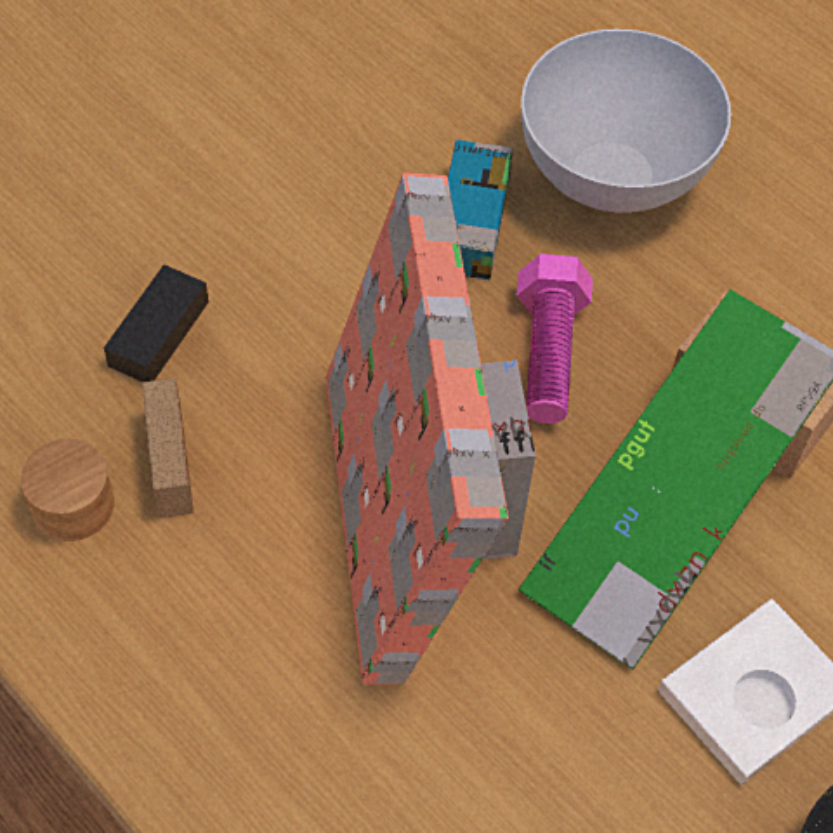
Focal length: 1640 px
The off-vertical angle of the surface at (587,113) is 44°.
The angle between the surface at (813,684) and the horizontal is 0°.
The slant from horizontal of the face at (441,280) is 13°.
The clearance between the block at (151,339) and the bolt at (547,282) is 15 cm.
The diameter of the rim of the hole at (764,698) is 3 cm.
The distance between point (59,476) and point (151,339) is 9 cm.
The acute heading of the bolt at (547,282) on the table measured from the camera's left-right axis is 84°.
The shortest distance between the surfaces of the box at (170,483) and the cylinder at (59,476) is 2 cm.
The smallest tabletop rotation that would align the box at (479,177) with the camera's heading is 7°.
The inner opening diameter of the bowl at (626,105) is 10 cm.
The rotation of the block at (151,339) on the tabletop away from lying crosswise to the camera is 64°.
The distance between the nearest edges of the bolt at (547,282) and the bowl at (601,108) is 3 cm.
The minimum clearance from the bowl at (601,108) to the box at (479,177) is 1 cm.
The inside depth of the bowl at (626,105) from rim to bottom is 5 cm.
